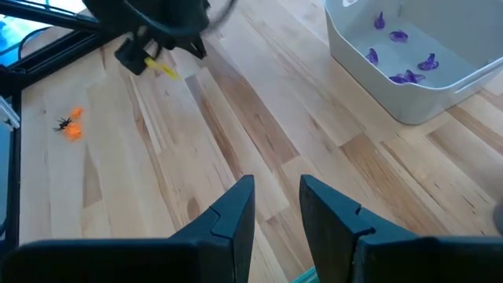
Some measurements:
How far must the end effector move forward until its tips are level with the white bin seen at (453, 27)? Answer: Projected onto the approach axis, the distance from the fingertips to the white bin seen at (453, 27) comes to 26.5 centimetres.
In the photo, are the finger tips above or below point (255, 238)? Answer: In the photo, the finger tips are above point (255, 238).
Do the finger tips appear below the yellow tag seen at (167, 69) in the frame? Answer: Yes.
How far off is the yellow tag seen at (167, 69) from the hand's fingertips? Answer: The distance separating the yellow tag seen at (167, 69) from the fingertips is 41.8 centimetres.
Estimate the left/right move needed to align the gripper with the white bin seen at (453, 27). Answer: The left/right gap between the gripper fingers and the white bin seen at (453, 27) measures 24.5 centimetres to the right.
